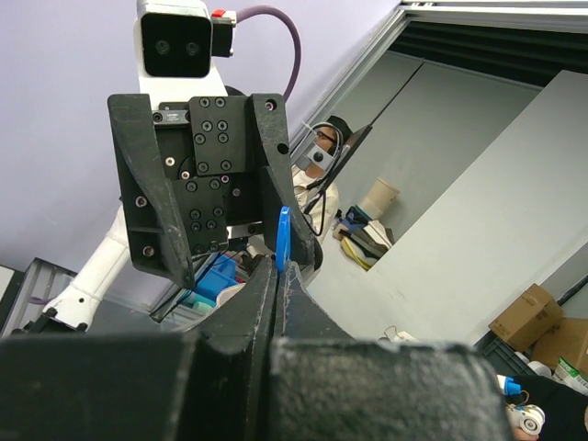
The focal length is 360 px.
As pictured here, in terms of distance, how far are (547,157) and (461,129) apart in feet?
2.93

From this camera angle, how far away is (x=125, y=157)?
19.3cm

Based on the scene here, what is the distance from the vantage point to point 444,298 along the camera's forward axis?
7.322 feet

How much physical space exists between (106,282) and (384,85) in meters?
4.06

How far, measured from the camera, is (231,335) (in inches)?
2.92

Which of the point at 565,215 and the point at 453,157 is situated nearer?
the point at 565,215

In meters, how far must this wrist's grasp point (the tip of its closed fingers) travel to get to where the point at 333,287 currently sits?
2.77

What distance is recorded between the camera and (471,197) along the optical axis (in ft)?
8.11

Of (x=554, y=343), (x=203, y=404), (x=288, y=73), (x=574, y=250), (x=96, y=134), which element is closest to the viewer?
(x=203, y=404)

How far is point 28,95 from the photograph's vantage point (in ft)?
2.04

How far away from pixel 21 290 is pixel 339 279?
2.37 meters

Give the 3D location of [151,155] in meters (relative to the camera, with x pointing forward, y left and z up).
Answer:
(0.196, 0.077, 0.038)

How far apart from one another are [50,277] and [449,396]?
0.92 meters

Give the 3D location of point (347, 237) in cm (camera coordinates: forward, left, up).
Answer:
(303.2, -46.6, -10.7)

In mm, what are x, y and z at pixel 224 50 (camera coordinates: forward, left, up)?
(246, 46, 120)

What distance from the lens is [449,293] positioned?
87.69 inches

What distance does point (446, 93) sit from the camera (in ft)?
11.02

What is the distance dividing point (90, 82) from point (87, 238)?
33.4cm

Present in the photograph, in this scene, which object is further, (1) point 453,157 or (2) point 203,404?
(1) point 453,157

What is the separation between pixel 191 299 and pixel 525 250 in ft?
6.27

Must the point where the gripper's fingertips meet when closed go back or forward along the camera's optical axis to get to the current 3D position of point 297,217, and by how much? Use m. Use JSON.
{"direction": "forward", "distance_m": 0.040}

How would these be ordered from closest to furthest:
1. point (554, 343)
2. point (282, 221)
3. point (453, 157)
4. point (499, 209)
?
point (282, 221)
point (554, 343)
point (499, 209)
point (453, 157)

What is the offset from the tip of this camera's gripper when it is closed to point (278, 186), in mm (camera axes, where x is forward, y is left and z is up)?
(56, 2, 39)

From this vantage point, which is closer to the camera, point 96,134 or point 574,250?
point 96,134

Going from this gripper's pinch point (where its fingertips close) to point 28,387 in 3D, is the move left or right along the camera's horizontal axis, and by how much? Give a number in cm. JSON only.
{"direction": "left", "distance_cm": 1.8}

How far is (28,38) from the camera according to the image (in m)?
0.58

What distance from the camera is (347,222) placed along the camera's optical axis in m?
3.18
